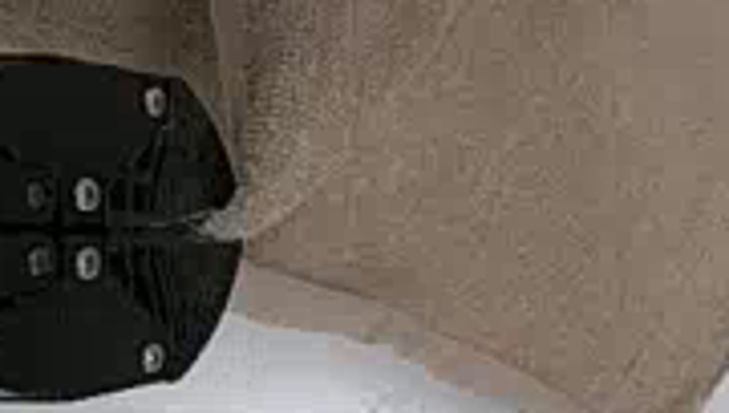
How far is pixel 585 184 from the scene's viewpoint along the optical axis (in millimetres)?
358

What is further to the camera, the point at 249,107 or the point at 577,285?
the point at 577,285

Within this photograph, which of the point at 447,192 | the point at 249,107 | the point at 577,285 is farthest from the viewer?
the point at 577,285

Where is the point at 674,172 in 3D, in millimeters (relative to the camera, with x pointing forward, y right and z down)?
(382, 140, -16)

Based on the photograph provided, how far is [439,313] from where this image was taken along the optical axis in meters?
0.35

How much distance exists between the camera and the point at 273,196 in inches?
10.03

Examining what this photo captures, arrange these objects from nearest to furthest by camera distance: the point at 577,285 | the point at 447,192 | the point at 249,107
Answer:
the point at 249,107 → the point at 447,192 → the point at 577,285

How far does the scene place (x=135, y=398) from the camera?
1.009 feet

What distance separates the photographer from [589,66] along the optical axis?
13.41 inches

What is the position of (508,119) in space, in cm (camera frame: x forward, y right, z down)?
(33.1, 5.5, -3.3)

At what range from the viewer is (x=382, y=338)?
1.111 feet

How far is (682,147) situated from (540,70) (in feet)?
0.30

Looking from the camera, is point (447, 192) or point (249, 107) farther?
point (447, 192)

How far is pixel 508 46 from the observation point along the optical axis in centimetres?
32.2

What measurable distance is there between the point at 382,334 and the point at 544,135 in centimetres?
9.9

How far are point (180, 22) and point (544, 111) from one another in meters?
0.14

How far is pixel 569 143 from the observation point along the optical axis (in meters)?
0.35

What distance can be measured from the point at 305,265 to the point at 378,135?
0.05 meters

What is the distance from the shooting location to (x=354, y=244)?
12.46 inches

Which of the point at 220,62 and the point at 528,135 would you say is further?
the point at 528,135

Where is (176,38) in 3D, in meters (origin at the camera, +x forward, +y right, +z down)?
(0.274, -0.053, -0.049)

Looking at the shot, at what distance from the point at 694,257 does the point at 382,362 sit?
0.545 ft

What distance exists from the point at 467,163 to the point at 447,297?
5.4 cm
